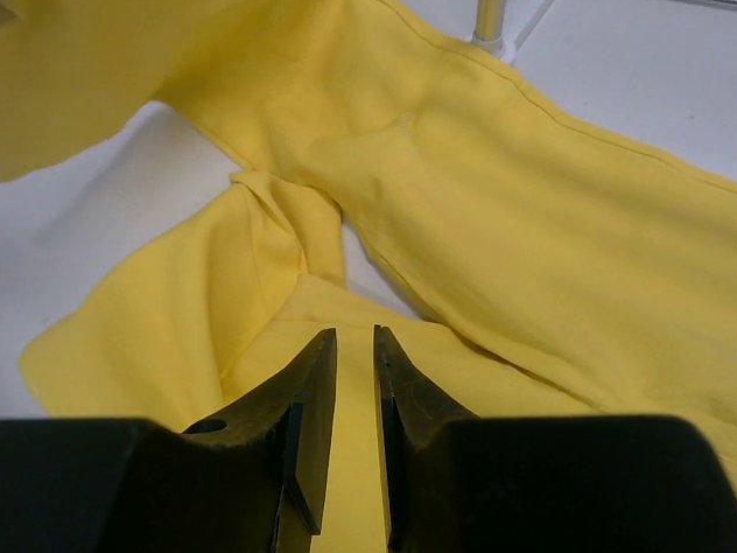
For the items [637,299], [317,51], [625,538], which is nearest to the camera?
[625,538]

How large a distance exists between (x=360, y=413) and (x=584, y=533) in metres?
0.289

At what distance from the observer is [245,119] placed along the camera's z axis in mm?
467

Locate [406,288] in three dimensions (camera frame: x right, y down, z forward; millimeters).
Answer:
(28, 9, 344)

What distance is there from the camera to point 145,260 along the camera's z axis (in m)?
0.317

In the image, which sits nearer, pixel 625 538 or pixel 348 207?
pixel 625 538

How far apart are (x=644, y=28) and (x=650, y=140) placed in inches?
5.70

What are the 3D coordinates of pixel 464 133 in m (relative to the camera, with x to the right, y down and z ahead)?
(0.083, -0.123, 0.397)

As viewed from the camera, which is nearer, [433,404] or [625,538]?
[625,538]

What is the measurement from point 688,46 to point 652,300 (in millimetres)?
273

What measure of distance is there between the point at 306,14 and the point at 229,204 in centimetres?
22.6

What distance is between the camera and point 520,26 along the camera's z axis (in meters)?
0.445

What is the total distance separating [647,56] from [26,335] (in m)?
0.624

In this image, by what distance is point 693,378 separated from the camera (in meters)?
0.292

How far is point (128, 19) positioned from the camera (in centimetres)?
33.3

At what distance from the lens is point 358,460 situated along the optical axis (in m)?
0.297

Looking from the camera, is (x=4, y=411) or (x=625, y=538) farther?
(x=4, y=411)

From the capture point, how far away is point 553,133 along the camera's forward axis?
15.55 inches

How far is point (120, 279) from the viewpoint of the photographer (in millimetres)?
310

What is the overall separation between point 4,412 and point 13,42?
28.2 cm

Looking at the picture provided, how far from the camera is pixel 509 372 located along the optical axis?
0.951 feet

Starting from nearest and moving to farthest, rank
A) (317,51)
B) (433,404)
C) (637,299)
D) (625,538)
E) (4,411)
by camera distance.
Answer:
(625,538) → (433,404) → (637,299) → (4,411) → (317,51)

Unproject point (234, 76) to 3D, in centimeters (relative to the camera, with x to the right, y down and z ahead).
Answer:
(-12.9, -19.3, 44.4)
